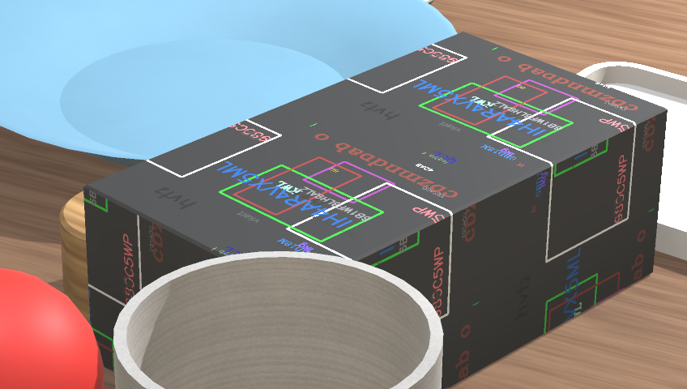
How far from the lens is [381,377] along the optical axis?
1.737 ft

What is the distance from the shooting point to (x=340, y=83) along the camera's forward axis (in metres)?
0.672

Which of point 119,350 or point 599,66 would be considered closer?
point 119,350

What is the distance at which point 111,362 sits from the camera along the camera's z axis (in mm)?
627

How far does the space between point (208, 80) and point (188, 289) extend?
11.69 inches

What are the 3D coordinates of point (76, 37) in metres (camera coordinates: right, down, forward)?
(-0.105, -0.062, 0.831)

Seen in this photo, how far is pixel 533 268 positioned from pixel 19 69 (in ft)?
0.833

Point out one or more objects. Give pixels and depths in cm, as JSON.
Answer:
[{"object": "box", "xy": [410, 194], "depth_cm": 60.4}]

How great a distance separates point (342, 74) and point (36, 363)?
29.7cm

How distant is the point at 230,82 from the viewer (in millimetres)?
808

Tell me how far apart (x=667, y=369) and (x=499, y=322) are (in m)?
0.053

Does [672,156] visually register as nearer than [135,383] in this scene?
No

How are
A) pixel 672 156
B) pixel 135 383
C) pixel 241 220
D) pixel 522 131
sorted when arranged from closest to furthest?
pixel 135 383 < pixel 241 220 < pixel 522 131 < pixel 672 156

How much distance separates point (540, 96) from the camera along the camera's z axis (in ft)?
2.183

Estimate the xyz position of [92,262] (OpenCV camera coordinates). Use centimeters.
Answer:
(-7.4, 2.0, 61.7)

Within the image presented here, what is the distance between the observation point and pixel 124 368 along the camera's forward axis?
47.9 cm

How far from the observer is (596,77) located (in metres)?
0.808

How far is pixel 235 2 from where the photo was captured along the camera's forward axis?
85.7 centimetres
